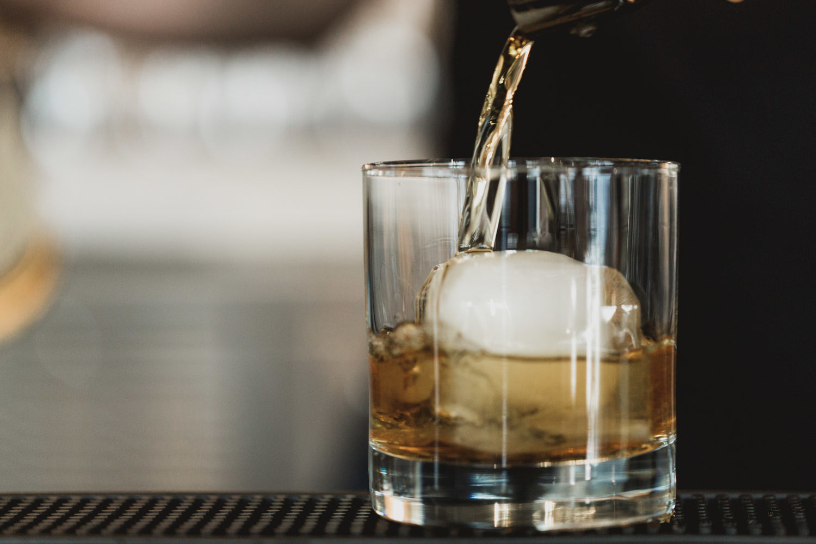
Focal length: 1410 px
Q: How much is the distance from the glass rim at (524, 164) to the large ice sphere at (530, 306)?
A: 4.4 cm
Q: What is the maximum extent of the thick glass base at (525, 493)?
A: 8.0 cm
Q: How long do you think the glass rim at (524, 164) is?
A: 8.6 cm
Q: Next: overall length of the large ice sphere at (530, 306).
A: 5.7 cm
